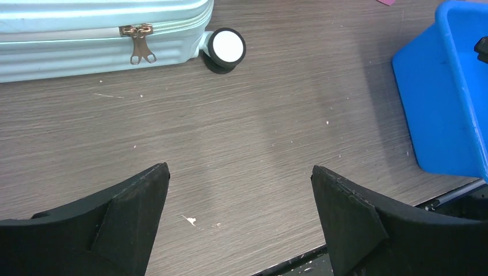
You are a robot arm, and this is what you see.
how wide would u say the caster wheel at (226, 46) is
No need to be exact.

2 in

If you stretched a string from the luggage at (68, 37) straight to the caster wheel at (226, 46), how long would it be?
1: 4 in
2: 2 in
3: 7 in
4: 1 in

3

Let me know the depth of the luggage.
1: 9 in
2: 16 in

1

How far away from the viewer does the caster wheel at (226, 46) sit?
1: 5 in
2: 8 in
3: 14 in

3

